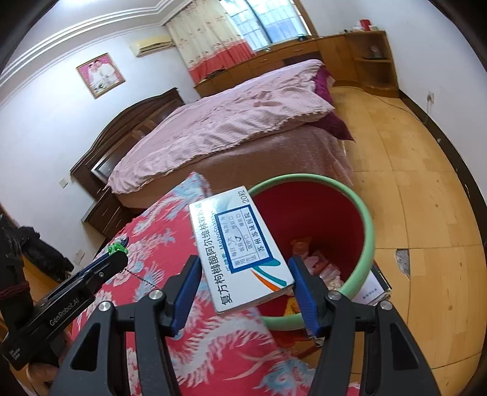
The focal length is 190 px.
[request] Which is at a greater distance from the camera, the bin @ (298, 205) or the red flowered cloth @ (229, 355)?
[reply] The bin.
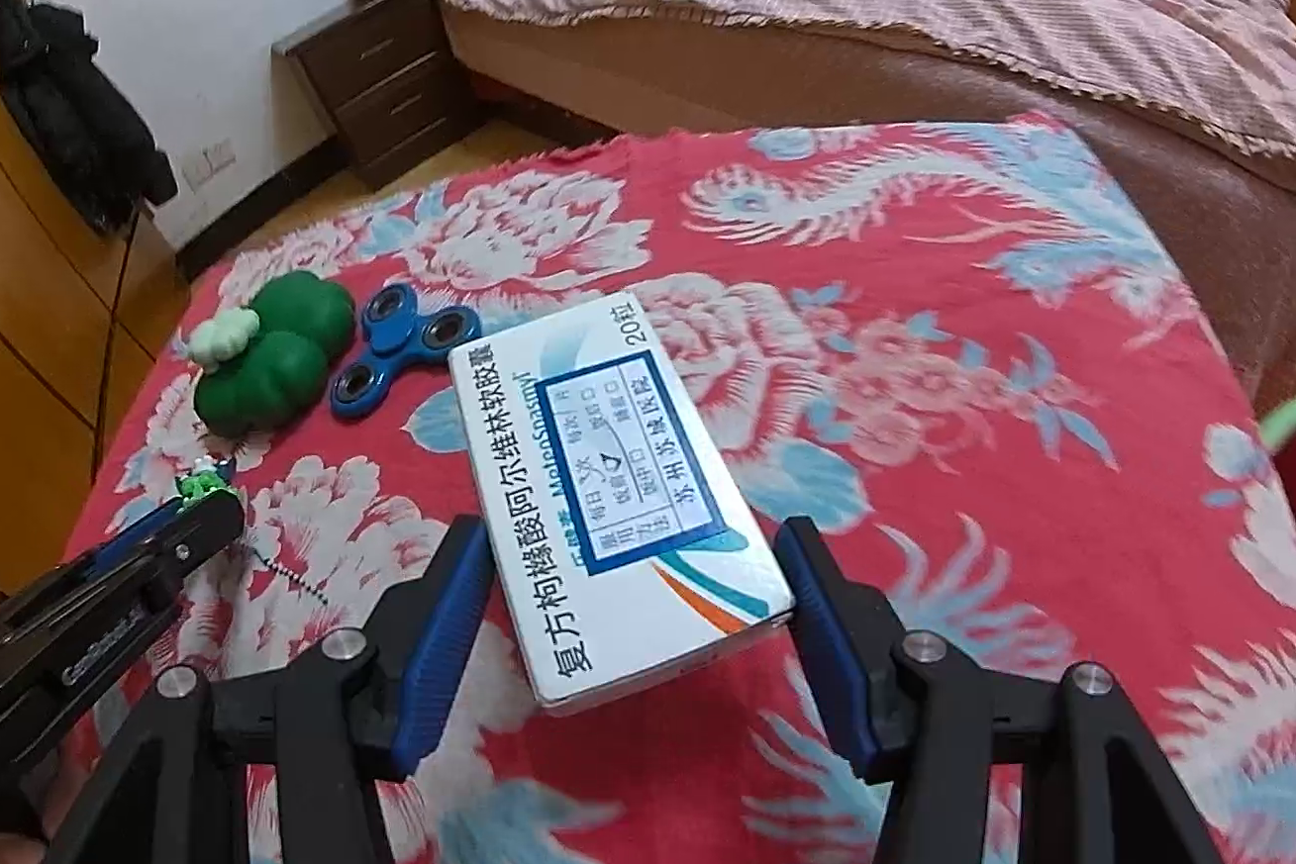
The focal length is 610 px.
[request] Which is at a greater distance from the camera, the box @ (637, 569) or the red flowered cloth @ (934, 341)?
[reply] The red flowered cloth.
